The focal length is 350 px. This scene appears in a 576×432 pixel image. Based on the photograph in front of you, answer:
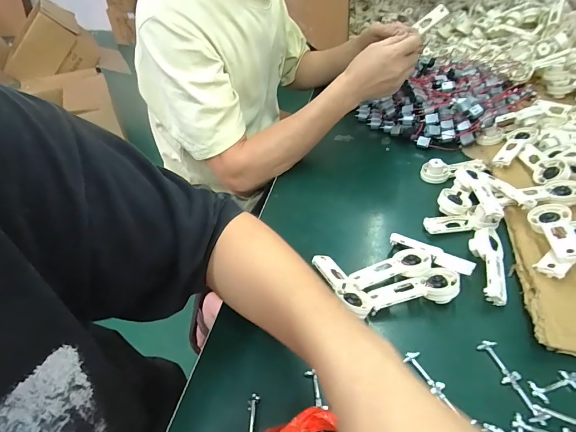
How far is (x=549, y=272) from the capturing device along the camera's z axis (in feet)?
1.211

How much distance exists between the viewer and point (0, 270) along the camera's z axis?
7.39 inches

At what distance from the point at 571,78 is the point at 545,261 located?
0.476 meters

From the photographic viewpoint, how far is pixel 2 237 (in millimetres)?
183

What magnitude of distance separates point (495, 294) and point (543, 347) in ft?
0.191

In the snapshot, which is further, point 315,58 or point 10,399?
point 315,58

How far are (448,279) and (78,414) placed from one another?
13.93 inches

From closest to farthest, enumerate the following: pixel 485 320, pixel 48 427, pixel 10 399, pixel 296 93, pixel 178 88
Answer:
pixel 10 399 < pixel 48 427 < pixel 485 320 < pixel 178 88 < pixel 296 93

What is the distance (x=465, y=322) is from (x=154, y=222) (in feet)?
1.044

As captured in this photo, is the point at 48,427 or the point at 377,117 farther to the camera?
the point at 377,117

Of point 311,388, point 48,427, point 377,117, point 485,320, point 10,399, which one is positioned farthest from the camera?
point 377,117

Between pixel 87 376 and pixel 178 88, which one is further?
pixel 178 88

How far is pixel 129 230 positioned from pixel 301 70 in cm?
69.3

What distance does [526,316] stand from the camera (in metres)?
0.357

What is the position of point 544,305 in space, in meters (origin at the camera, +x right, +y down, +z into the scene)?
(0.252, 0.088, 0.351)

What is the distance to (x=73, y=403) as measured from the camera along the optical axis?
24.6 centimetres

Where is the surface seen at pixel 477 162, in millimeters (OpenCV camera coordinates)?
(293, -84, 548)

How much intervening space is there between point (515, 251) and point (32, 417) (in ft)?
1.595

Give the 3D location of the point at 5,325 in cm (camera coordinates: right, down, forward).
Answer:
(-16.9, 6.5, 19.9)

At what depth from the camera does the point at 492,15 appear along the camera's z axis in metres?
0.841

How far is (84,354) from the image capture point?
244mm

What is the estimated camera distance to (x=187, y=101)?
1.684 ft

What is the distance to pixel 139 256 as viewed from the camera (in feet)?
0.859
